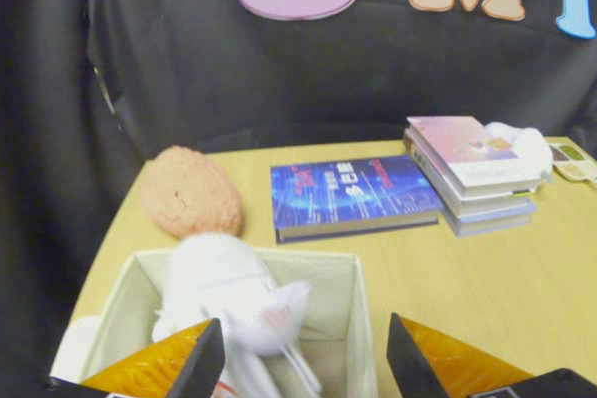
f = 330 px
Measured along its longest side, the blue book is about 261 millimetres.
